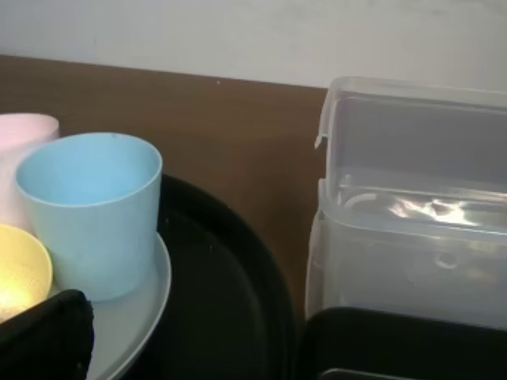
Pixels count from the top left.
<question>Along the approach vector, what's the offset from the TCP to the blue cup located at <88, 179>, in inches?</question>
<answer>Around 7.4 in forward.</answer>
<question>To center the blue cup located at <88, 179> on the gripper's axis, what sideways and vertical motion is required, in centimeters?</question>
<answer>You'd move 14.4 cm to the left and 7.3 cm down.</answer>
